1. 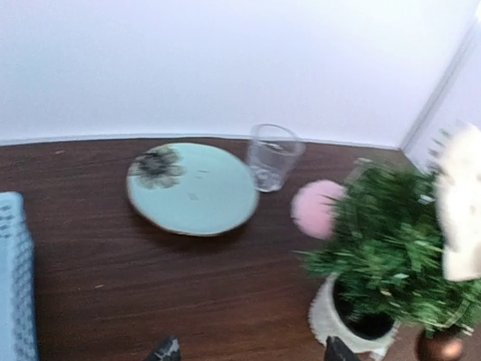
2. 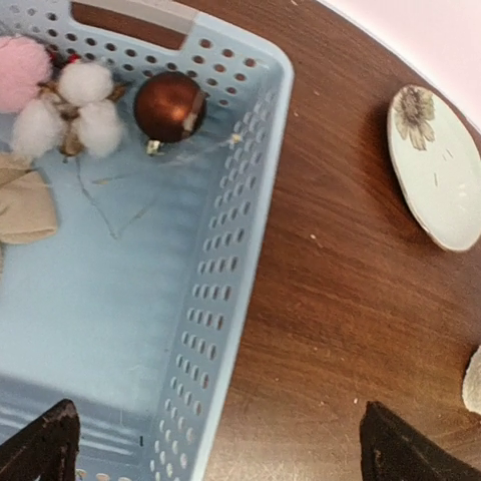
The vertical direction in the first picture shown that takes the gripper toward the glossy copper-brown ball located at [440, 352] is down.
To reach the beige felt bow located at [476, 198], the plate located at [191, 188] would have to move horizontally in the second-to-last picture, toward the right.
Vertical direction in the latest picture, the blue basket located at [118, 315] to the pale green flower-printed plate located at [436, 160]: up.
